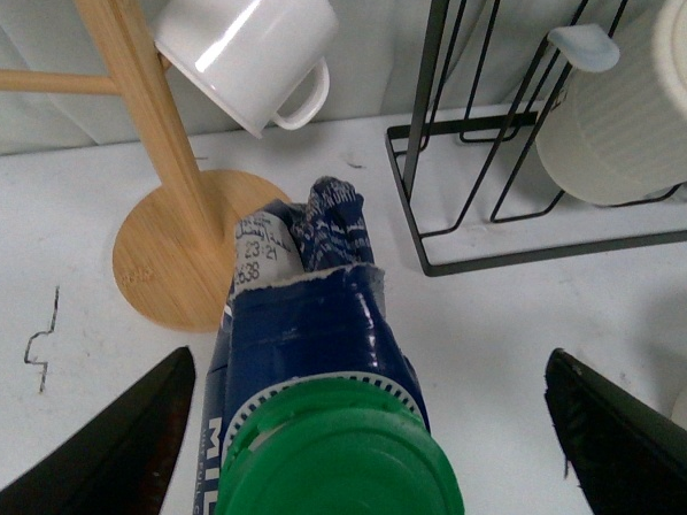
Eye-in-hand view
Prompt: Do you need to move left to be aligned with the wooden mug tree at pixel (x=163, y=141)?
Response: Yes.

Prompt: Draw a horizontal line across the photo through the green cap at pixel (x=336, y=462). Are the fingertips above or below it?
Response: Above.

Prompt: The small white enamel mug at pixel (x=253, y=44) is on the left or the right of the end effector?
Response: left

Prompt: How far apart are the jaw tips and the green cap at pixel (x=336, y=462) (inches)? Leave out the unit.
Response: 2.0

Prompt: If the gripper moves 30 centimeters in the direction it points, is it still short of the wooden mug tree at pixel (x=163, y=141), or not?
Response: No.

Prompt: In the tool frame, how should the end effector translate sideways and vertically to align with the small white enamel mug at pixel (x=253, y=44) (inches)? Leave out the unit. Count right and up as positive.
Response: -1.4, 2.0

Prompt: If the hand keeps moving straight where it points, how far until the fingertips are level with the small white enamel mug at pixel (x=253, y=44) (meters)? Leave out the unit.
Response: 0.134

